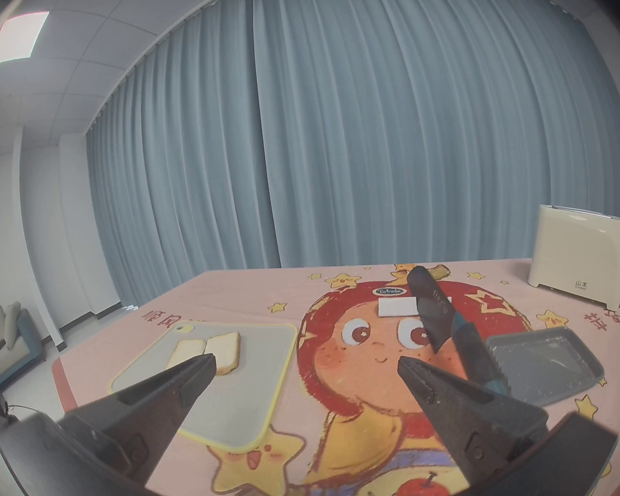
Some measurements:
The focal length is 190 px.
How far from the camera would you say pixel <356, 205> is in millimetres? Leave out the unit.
947
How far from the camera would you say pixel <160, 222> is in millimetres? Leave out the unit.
1397
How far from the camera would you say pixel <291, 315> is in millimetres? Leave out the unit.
325
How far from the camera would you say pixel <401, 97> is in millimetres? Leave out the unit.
739
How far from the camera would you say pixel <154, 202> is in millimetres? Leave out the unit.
1363
